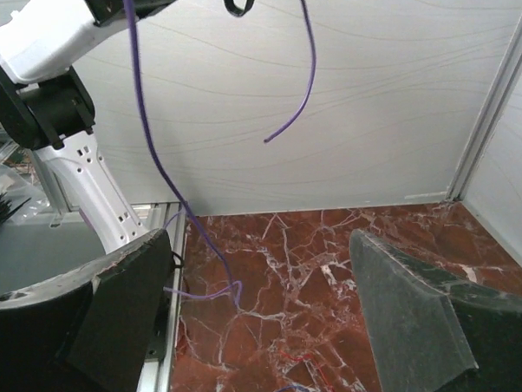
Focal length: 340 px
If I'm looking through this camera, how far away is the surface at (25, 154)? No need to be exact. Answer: About 1.01 metres from the camera.
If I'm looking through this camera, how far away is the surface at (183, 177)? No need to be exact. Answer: About 0.81 metres from the camera.
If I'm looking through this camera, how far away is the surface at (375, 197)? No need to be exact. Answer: About 0.90 metres from the camera.
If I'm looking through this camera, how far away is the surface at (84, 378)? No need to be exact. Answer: About 0.08 metres from the camera.
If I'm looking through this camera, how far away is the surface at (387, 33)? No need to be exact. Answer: About 0.66 metres from the camera.
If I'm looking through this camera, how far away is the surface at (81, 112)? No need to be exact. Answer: About 0.44 metres from the camera.
